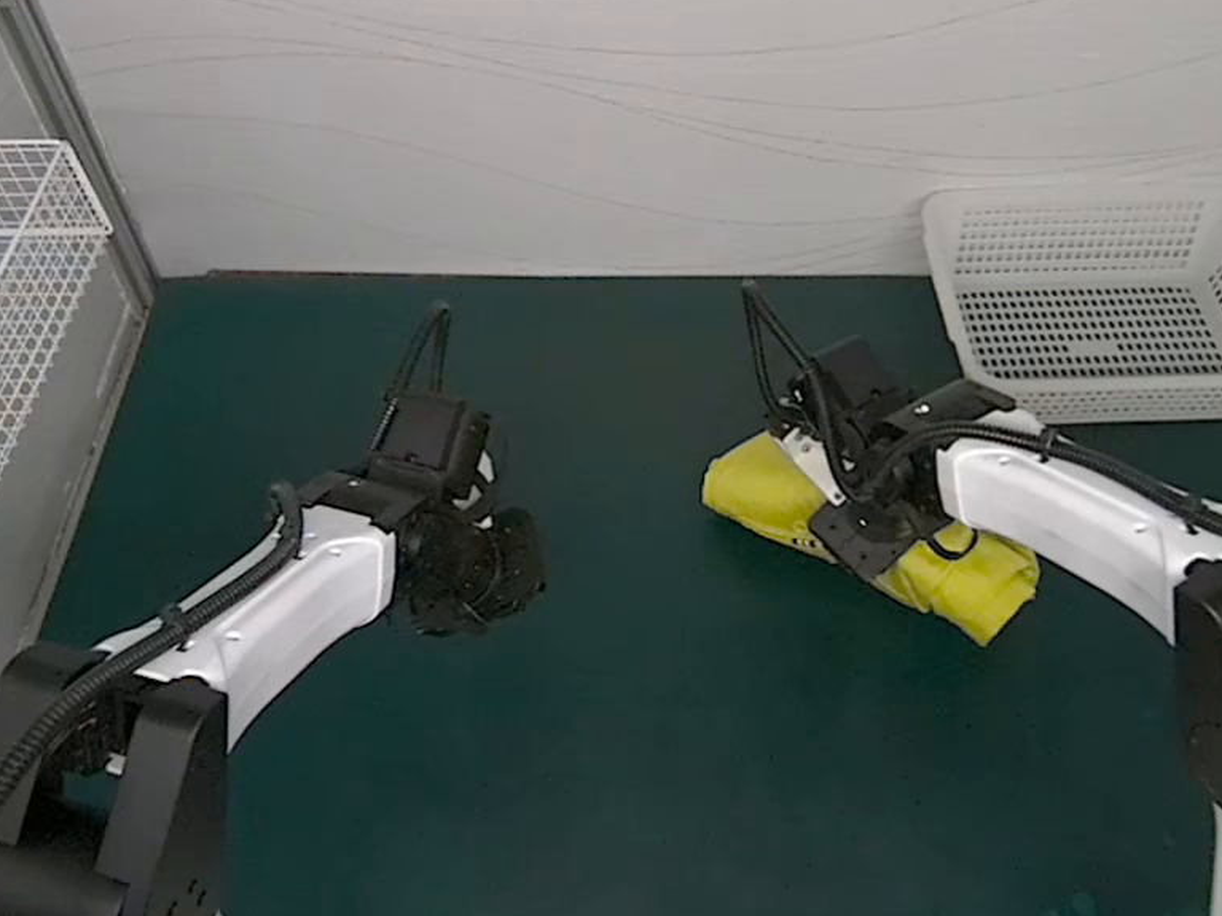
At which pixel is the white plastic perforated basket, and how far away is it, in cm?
(1155, 303), 122.1 cm
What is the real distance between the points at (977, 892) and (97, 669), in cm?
62.4
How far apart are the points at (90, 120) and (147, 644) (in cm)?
75.2
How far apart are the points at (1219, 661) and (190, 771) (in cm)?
43.4
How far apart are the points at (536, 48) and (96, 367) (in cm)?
55.8
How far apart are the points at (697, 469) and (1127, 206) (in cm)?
54.0
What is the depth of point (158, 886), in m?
0.467
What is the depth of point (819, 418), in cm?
77.3
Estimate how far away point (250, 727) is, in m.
0.542
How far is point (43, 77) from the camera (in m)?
1.028
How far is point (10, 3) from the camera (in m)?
0.975
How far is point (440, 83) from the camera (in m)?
1.084
